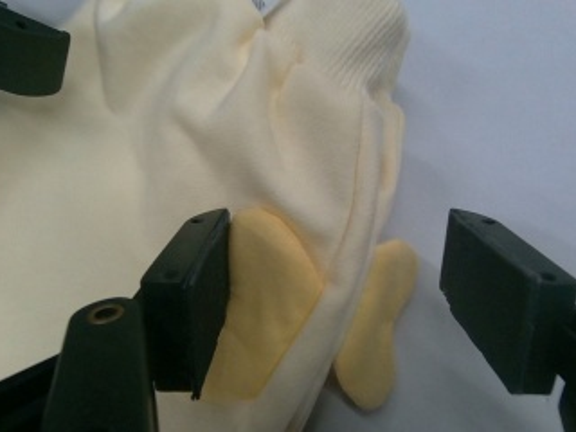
Q1. The surface at (499,398) and the surface at (6,290): how much farther off is the second one? Tell me briefly.
A1. About 2.6 cm.

Q2. The surface at (81,45) vs the surface at (346,53): is the first one nearer the camera? True or false?
A2. false

Q3. What's the z-distance of the surface at (155,359) from the camera? Tell me briefly.
A3. Its depth is about 7.1 cm.

Q4. Please report the distance between the lens and the surface at (254,96). Tell me briefly.
A4. 11.1 cm from the camera.

